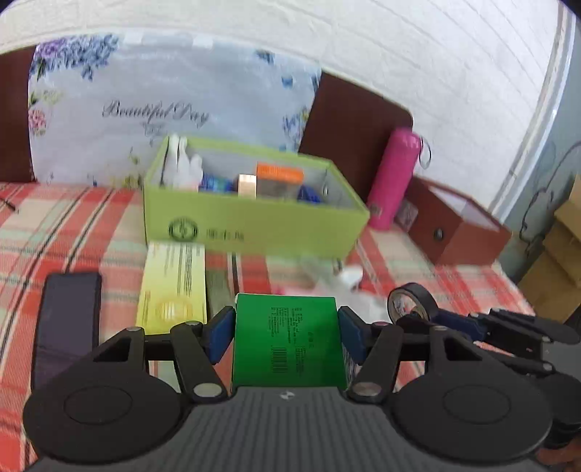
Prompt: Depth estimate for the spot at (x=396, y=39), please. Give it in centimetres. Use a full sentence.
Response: Seen from the camera, the spot at (x=396, y=39) lies at a depth of 35.0 cm.

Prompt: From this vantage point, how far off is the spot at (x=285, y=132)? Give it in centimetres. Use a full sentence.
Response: In camera coordinates, the spot at (x=285, y=132) has a depth of 41.2 cm.

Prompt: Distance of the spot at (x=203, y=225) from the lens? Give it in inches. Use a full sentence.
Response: From where the picture was taken, the spot at (x=203, y=225) is about 11.8 in away.

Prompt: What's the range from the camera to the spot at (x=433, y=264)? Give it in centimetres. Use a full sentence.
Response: Looking through the camera, the spot at (x=433, y=264) is about 46.6 cm away.

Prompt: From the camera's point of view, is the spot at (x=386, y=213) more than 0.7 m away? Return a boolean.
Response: False

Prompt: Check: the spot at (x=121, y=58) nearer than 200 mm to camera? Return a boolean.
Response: False

